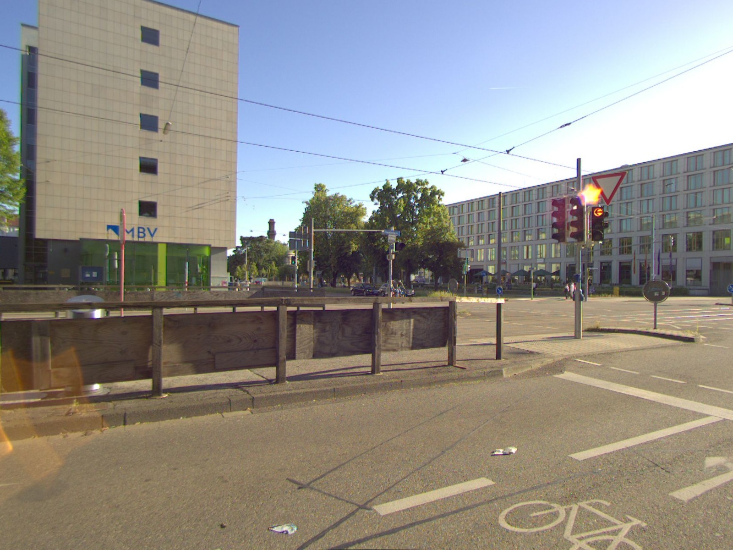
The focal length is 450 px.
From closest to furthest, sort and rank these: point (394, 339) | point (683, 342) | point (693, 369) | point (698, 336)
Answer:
1. point (394, 339)
2. point (693, 369)
3. point (683, 342)
4. point (698, 336)

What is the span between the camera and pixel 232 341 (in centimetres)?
551

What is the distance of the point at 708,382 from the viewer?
6648 millimetres

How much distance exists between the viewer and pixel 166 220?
121 feet

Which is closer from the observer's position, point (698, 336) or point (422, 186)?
point (698, 336)

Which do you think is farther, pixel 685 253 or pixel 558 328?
pixel 685 253

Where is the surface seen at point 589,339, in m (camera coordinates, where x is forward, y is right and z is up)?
(10.65, 5.32, -1.48)

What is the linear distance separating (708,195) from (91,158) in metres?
84.7

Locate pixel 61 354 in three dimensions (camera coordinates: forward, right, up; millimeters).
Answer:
(4664, -3120, -787)

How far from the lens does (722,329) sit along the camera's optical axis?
13.5 meters

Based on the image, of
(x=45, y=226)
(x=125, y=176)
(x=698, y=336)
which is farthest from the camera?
(x=125, y=176)

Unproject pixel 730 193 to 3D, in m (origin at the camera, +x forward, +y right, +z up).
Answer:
(69.26, 56.48, 12.19)

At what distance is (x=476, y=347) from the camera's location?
9059 mm

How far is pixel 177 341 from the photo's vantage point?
17.2 feet

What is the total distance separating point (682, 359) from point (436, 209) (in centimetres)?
5140

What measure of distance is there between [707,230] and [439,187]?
44.6 meters

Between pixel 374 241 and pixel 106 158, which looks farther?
pixel 374 241

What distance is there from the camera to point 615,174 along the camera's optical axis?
34.9 ft

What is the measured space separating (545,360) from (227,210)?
1386 inches

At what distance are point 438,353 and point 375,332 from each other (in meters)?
2.13

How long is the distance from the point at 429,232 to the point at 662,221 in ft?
157

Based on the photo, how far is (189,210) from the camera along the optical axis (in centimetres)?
3759

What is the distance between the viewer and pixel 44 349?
4.60 meters
